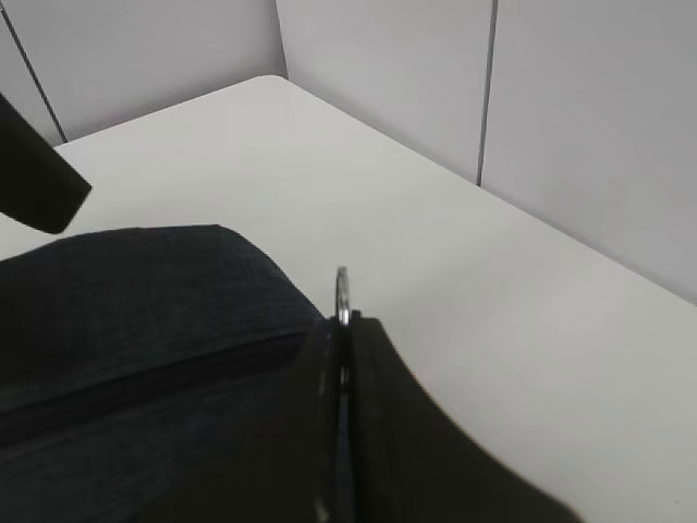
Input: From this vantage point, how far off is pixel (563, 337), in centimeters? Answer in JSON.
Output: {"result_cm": 37.4}
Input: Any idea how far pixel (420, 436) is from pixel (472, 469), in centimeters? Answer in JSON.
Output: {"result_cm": 1.0}
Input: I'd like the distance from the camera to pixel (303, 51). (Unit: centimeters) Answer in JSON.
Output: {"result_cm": 75.3}
